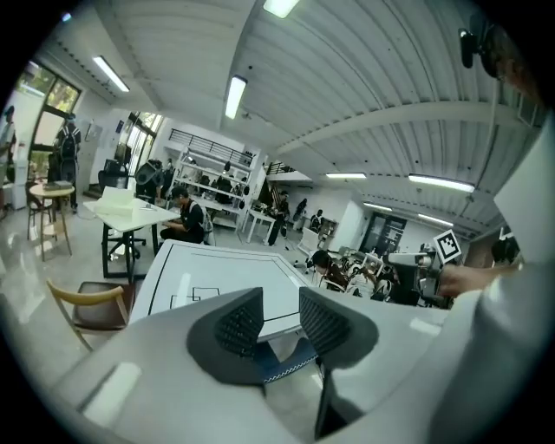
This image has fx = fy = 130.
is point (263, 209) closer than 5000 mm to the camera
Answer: Yep
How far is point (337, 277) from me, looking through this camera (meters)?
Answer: 1.149 m
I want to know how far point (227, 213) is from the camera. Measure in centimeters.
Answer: 419.0 cm
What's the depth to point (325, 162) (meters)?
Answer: 3.305 m
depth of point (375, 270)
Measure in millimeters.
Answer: 2789 mm
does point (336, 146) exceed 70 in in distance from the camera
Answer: Yep
